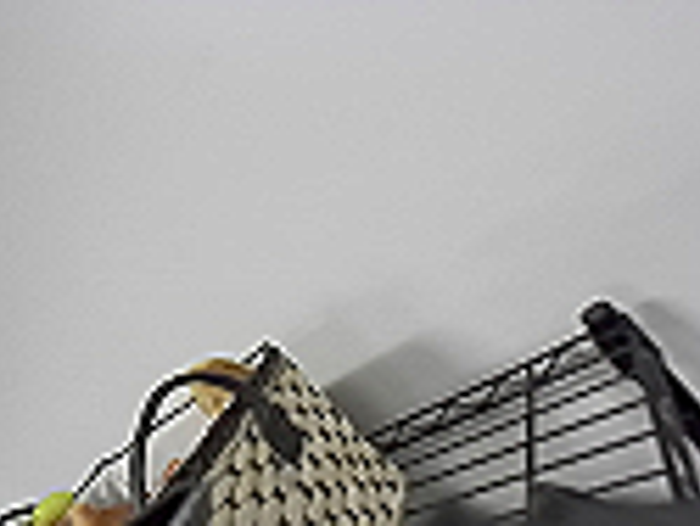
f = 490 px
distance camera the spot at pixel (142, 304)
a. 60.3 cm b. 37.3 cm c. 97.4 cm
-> a
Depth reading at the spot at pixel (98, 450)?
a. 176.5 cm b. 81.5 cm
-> b
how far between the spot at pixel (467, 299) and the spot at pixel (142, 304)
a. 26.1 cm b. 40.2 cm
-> b
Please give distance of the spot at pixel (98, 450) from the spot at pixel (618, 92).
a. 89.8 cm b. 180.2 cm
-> a
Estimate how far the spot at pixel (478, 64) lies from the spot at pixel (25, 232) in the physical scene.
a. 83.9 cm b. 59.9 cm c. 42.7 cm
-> b
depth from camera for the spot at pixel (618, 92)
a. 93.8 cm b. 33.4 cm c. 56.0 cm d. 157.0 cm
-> b
